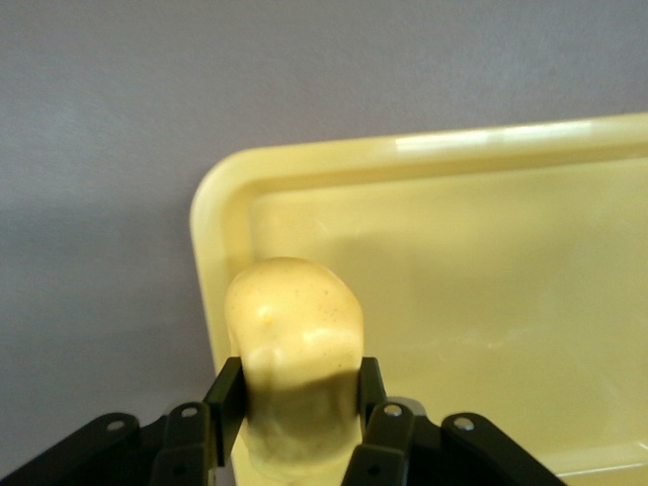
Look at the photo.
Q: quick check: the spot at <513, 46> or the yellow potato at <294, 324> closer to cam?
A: The yellow potato at <294, 324>.
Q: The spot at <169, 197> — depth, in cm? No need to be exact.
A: 21 cm.
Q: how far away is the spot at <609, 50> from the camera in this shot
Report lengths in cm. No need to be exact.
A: 20 cm.
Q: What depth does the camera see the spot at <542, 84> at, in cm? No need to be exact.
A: 20 cm.
